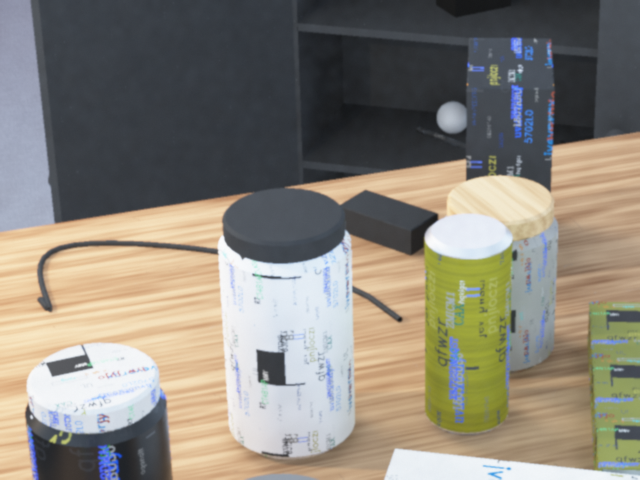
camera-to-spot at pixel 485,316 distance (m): 1.12
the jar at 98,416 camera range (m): 0.95
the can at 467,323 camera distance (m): 1.12
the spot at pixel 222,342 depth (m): 1.27
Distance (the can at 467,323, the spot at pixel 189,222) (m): 0.37
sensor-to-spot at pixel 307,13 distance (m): 2.19
